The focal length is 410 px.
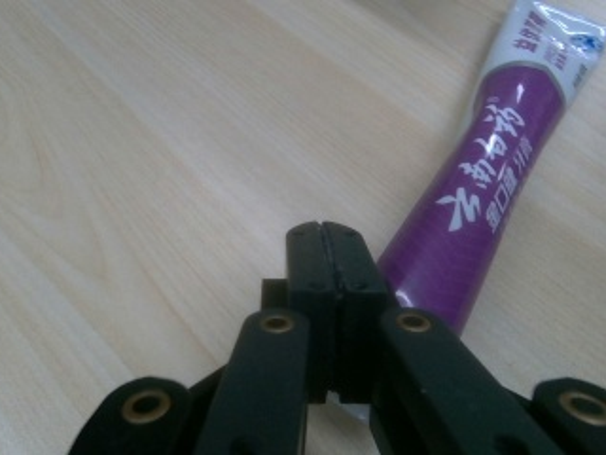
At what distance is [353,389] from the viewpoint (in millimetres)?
78

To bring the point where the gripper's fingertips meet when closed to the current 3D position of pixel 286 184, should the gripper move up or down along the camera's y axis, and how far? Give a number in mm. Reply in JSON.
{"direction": "up", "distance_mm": 22}

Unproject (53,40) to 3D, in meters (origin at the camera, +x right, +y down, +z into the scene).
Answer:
(-0.116, -0.087, 0.184)

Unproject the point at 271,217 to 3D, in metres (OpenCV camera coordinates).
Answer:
(-0.011, -0.004, 0.148)

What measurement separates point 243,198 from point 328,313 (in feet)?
0.273

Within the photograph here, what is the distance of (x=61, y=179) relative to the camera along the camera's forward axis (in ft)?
0.495

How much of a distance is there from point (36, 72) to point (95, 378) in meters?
0.137

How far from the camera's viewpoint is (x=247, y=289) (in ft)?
0.445

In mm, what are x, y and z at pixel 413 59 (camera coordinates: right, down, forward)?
(49, -75, 187)

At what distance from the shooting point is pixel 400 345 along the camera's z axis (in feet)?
0.214

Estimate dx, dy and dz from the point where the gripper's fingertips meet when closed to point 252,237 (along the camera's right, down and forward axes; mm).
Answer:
(-21, -3, 32)

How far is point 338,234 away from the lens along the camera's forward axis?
101mm

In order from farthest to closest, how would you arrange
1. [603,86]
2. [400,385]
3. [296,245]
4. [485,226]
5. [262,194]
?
[603,86] → [262,194] → [485,226] → [296,245] → [400,385]

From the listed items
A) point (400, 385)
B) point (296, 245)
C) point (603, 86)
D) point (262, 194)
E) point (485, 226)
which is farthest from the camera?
point (603, 86)

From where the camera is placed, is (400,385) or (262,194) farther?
(262,194)

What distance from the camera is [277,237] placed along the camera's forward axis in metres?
0.145

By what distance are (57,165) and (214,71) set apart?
0.076m

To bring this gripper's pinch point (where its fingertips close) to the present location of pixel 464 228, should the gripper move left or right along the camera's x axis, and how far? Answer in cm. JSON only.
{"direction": "right", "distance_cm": 4.1}

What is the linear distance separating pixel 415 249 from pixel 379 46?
0.126 metres

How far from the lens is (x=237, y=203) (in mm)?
150

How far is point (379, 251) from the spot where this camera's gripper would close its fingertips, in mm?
40

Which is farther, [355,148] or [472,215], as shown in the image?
[355,148]

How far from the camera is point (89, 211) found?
0.476 ft

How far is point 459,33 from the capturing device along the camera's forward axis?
0.643 feet

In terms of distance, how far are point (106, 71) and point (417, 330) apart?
0.568ft

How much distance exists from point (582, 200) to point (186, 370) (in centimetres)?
15.2
